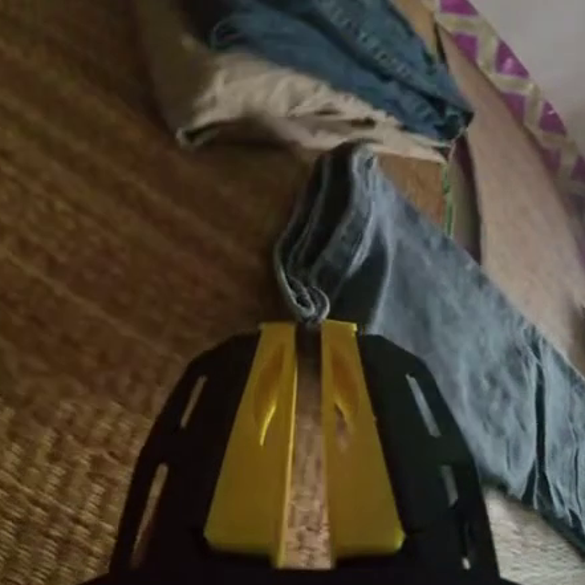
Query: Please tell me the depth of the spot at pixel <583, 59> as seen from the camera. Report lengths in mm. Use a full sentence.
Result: The distance between the lens and the spot at pixel <583, 59> is 1384 millimeters.
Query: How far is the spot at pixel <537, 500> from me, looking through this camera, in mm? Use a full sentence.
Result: Seen from the camera, the spot at pixel <537, 500> lies at a depth of 353 millimeters.
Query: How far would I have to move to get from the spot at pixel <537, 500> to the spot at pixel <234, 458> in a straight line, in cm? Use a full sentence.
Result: The distance from the spot at pixel <537, 500> to the spot at pixel <234, 458> is 47 centimeters.
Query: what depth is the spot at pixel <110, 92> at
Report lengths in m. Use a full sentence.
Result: The camera sees the spot at pixel <110, 92> at a depth of 0.23 meters.
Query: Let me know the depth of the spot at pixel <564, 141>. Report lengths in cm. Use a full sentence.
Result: The distance between the lens and the spot at pixel <564, 141> is 176 centimeters.
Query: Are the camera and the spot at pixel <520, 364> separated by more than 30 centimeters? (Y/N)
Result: Y
